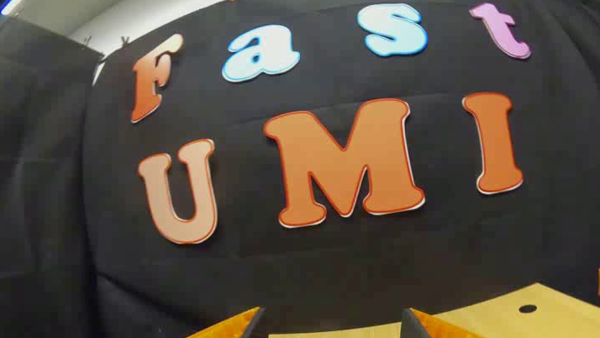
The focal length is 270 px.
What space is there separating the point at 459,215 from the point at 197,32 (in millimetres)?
1088

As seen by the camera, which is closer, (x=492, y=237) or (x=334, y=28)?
(x=492, y=237)

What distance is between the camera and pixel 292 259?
67.9cm

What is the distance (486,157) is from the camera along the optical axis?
0.601 meters

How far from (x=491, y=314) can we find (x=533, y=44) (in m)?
1.022

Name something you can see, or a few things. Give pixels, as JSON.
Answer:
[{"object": "wooden desk", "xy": [553, 326]}]

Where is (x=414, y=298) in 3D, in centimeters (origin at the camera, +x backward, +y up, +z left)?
(-62.3, -41.2, -31.7)

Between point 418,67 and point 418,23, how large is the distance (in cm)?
21.1

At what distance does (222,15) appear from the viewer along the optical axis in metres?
0.807

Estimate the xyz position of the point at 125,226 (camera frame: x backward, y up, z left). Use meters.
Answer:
(-0.745, -0.196, 0.591)

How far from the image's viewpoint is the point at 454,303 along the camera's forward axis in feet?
1.963

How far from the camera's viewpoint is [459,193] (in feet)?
2.062

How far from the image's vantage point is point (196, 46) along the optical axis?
0.796 metres

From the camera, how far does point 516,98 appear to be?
0.596 meters

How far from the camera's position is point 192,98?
763 millimetres

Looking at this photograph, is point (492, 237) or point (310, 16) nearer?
point (492, 237)

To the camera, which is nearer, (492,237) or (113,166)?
(492,237)

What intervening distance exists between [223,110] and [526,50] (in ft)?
3.317
